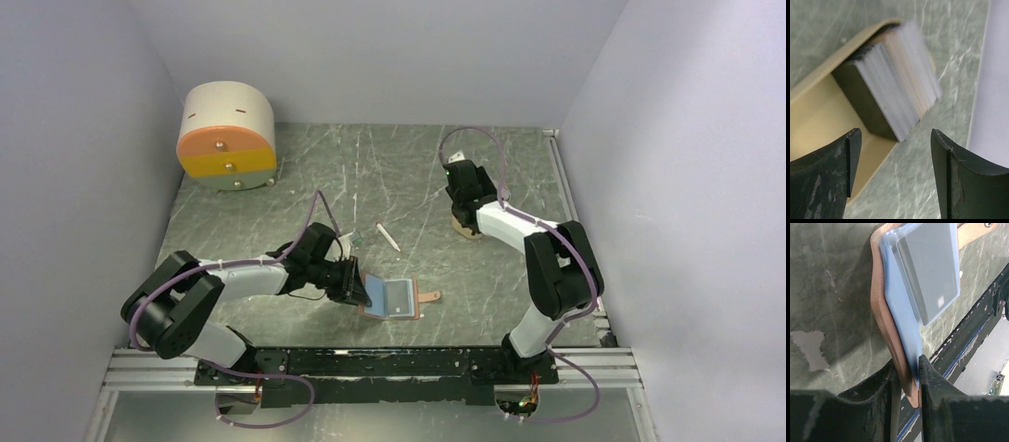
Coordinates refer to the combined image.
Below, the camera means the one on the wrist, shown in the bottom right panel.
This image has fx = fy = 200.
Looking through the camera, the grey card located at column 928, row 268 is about 156 mm away.
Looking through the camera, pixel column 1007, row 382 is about 817 mm away.
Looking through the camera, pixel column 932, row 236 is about 146 mm away.
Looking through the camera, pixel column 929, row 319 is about 187 mm away.
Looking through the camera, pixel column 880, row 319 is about 108 mm away.
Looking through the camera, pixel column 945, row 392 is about 77 mm away.
